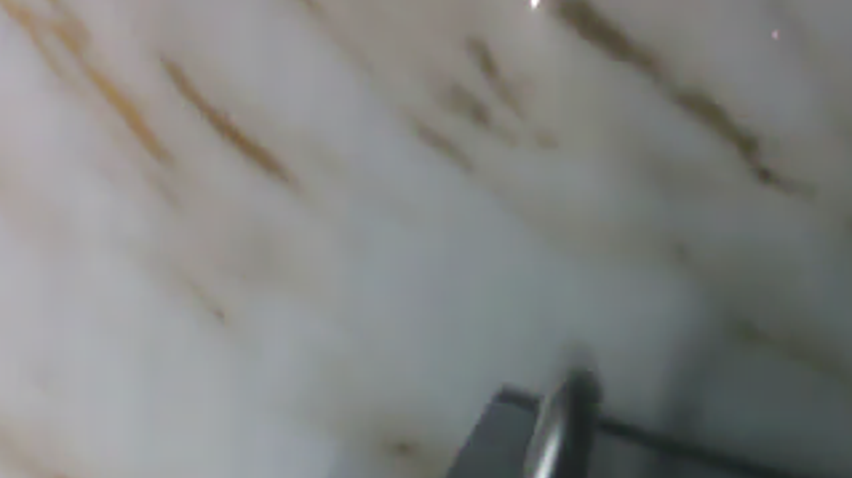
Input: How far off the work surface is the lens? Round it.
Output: 50 cm
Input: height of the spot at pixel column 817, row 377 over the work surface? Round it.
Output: 0 cm
